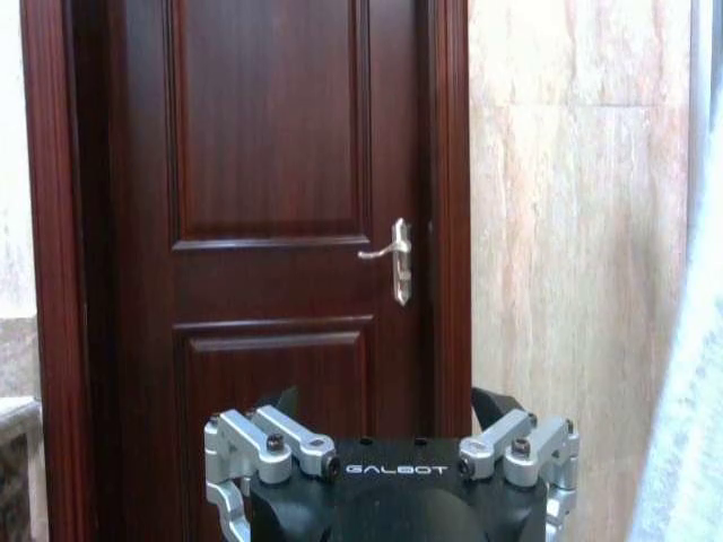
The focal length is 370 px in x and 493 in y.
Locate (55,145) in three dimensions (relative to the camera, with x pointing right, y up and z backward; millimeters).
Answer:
(-582, 184, -678)

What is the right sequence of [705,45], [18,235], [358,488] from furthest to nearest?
1. [705,45]
2. [18,235]
3. [358,488]

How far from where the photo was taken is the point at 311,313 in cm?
83.6

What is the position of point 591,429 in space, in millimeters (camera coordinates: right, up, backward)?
(487, -250, -797)

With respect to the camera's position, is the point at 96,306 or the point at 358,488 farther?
the point at 96,306

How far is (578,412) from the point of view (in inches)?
31.30

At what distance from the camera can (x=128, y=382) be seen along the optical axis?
0.80 m

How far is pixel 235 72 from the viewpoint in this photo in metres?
0.81

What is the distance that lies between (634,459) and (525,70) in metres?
0.68

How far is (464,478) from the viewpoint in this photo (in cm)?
12.7

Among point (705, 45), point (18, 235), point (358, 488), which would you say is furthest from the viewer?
point (705, 45)

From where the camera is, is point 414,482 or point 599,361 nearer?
point 414,482

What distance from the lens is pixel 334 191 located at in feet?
2.74

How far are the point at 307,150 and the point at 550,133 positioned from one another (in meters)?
0.53

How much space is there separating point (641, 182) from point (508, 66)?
349mm

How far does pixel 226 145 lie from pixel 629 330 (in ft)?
3.08

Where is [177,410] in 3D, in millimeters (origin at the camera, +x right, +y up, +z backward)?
(-424, -223, -812)

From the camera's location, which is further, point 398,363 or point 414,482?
point 398,363

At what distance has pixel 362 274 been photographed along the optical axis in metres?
0.84

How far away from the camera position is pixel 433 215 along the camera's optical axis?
0.78 metres

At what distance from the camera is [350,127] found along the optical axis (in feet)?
2.74

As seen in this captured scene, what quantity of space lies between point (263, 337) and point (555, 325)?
25.17 inches

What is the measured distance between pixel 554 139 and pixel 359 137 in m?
0.42
